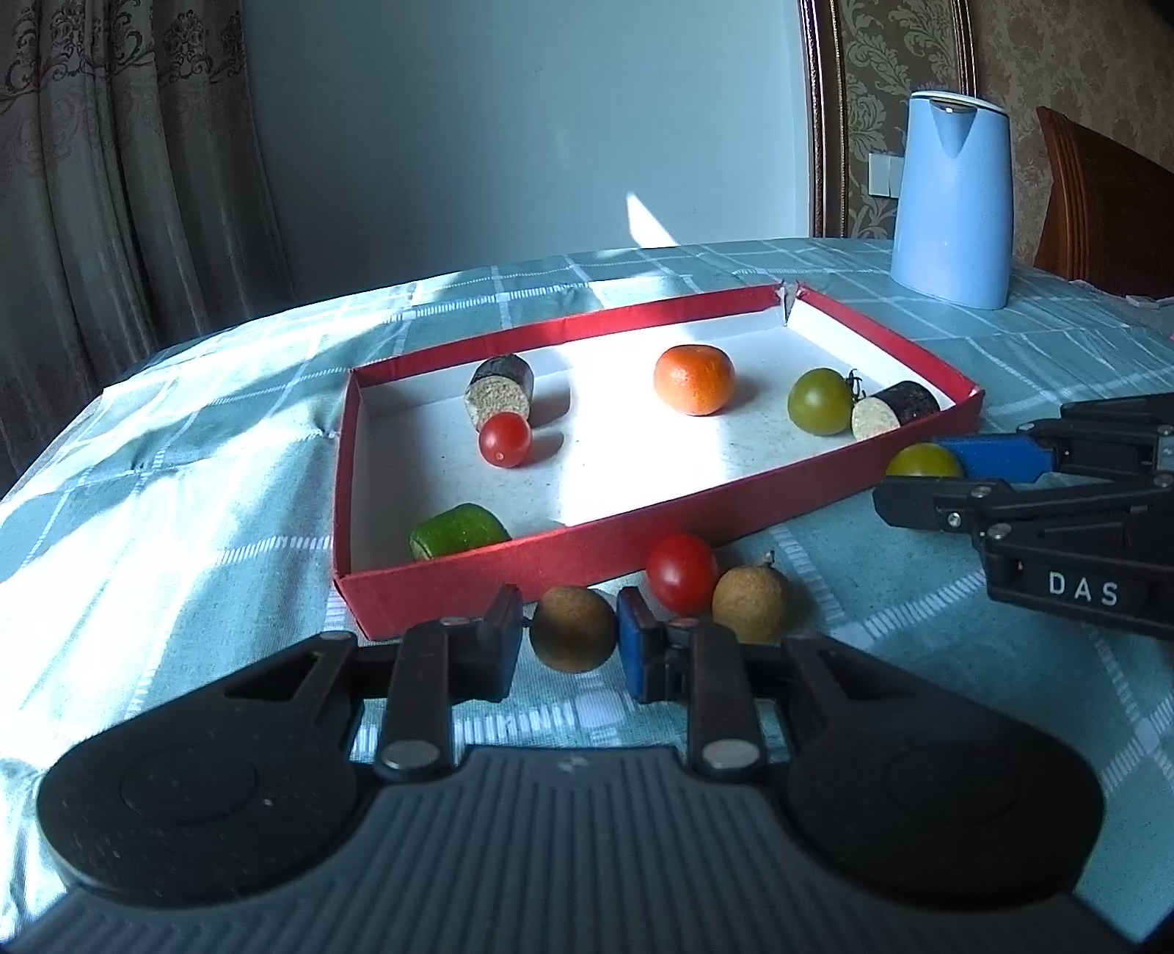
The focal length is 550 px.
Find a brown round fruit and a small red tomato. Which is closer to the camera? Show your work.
Brown round fruit: pixel (572, 630), depth ≈ 13.6 cm
Small red tomato: pixel (503, 439), depth ≈ 25.0 cm
Depths: 13.6 < 25.0
Closer: brown round fruit
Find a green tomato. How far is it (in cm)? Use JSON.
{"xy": [821, 395], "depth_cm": 24.9}
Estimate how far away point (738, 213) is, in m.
1.031
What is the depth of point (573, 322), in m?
0.340
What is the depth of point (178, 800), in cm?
4.2
